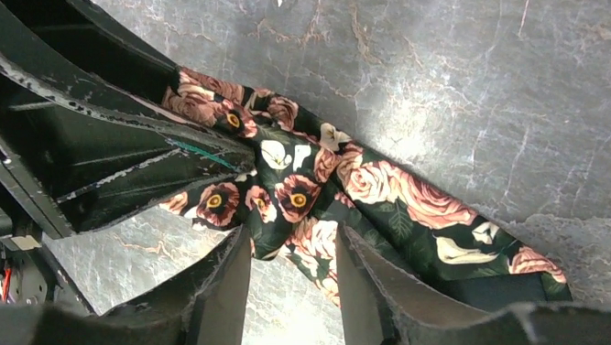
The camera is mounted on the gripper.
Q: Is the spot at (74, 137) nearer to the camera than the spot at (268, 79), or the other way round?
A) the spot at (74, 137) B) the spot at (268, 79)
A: A
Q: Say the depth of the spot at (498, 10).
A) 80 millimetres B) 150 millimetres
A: B
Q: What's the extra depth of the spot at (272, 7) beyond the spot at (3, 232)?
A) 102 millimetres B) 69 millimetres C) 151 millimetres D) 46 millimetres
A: B
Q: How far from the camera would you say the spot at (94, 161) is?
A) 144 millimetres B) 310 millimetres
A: A
